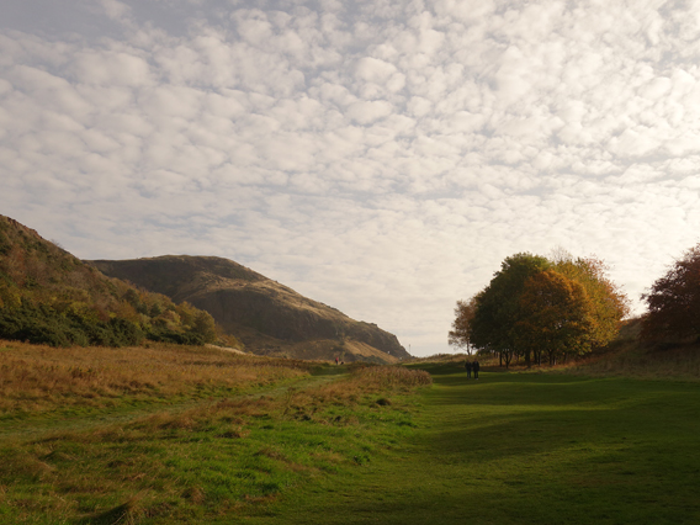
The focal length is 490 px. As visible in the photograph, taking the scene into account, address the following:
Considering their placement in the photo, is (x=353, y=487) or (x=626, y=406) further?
(x=626, y=406)

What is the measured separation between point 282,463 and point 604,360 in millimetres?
48701

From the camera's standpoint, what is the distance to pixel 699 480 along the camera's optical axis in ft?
28.0

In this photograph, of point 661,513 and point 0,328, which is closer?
point 661,513

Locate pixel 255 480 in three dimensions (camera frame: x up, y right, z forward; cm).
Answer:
(-441, -187, 993)

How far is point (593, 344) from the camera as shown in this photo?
6200 centimetres

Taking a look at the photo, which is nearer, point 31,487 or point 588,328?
point 31,487

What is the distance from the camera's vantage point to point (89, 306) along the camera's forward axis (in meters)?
65.7

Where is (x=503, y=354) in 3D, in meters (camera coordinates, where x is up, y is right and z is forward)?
(-13.12, 21.93, 67.18)

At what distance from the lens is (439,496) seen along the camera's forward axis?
9.07 m

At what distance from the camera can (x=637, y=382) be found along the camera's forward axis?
2895cm

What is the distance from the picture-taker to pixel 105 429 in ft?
47.8

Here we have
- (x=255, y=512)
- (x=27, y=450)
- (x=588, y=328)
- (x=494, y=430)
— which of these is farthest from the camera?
(x=588, y=328)

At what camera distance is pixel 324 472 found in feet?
36.6

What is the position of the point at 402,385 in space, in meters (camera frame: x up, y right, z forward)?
(-9.13, 3.98, 35.66)

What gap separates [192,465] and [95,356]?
3634 centimetres

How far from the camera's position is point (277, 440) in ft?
44.9

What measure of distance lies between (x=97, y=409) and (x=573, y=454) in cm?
1889

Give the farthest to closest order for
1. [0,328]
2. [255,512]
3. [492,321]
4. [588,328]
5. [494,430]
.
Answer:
[492,321]
[588,328]
[0,328]
[494,430]
[255,512]

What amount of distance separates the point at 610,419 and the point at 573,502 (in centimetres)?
978

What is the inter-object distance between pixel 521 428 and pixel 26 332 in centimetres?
4384

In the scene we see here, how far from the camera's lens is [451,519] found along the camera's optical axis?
7640mm

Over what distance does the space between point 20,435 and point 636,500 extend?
16336 mm
